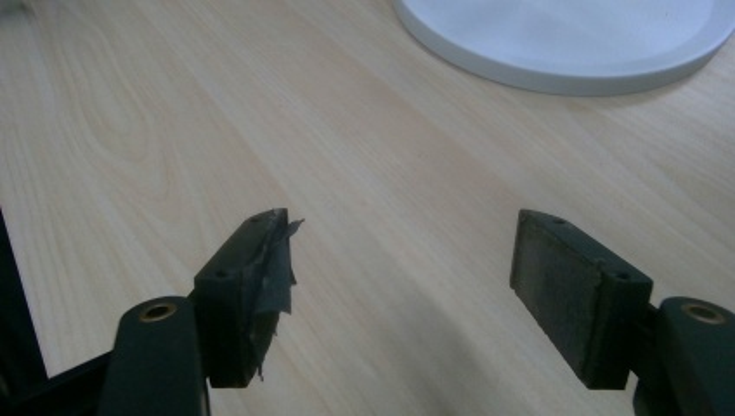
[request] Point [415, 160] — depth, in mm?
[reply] Roughly 183 millimeters.
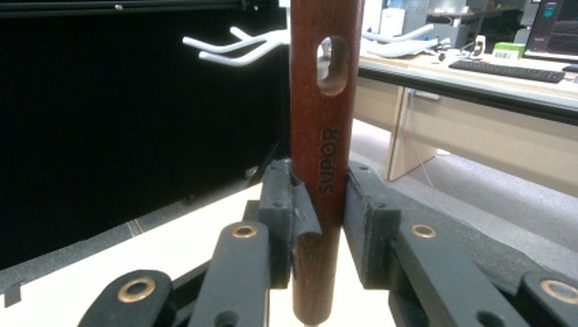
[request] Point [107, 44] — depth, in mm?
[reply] Roughly 1040 millimeters.
